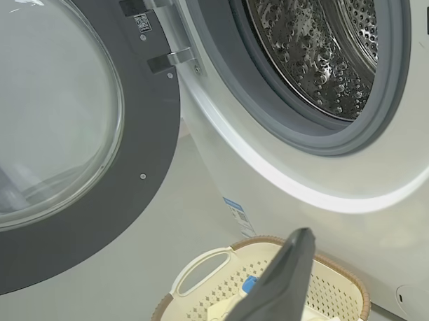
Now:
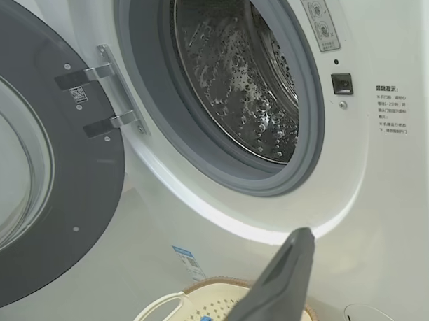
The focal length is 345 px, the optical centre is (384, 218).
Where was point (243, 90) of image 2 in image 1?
[306, 35]
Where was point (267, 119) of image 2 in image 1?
[329, 70]
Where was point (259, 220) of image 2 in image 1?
[315, 181]
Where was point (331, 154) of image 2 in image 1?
[410, 112]
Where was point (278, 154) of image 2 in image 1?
[338, 110]
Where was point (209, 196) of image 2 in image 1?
[265, 149]
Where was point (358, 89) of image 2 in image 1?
out of view
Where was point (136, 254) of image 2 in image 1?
[189, 201]
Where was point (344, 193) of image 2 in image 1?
[418, 160]
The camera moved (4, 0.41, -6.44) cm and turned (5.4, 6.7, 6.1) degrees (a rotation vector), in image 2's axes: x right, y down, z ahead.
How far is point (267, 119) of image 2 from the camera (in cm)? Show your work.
In image 1: (329, 70)
Lens distortion: small
Without the rotation = (329, 70) rotated by (-5.4, -6.7, -6.1) degrees = (276, 112)
Disparity in x = 276 - 267 = 9 px, too small to triangulate
Depth by eye ≈ 60.7 cm
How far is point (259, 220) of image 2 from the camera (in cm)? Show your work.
In image 1: (315, 181)
Lens distortion: small
Without the rotation = (315, 181) rotated by (-5.4, -6.7, -6.1) degrees = (270, 223)
Disparity in x = 270 - 259 = 11 px
Pixels from centre = 270 - 384 = -114 px
Depth = (focal length * move right - pixels from centre * move ahead) / disparity = (345 * 4 - (-114) * (-6.44)) / 11 = (1380 - 734.16) / 11 = 645.84 / 11 = 58.7 cm
